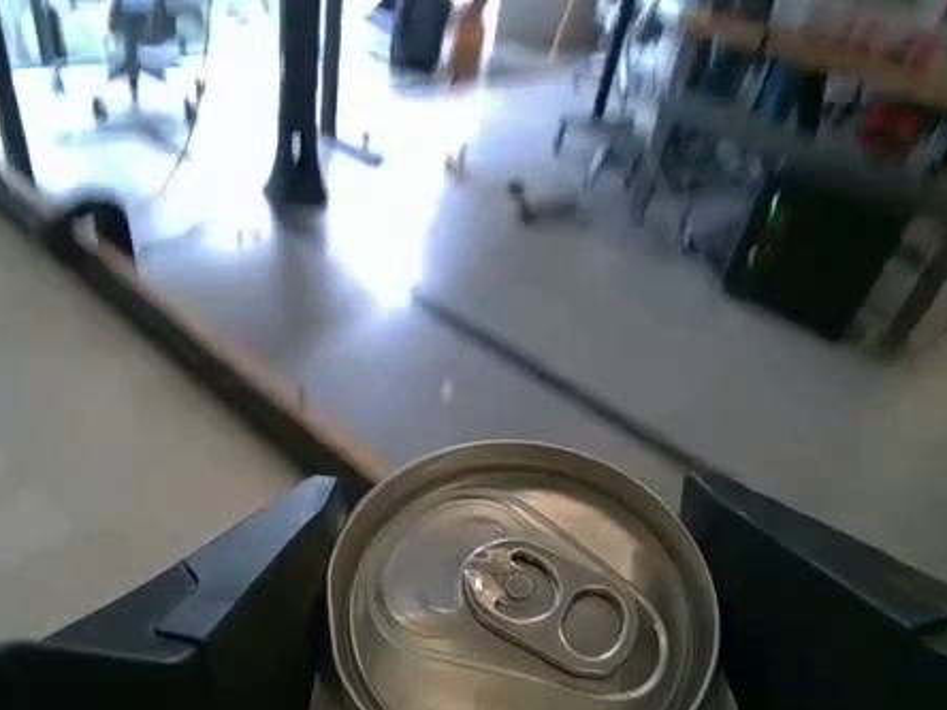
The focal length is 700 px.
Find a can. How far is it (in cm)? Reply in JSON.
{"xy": [521, 606], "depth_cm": 9.0}
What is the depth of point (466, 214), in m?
2.935
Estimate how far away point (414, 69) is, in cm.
441.7
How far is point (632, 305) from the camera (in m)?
2.530
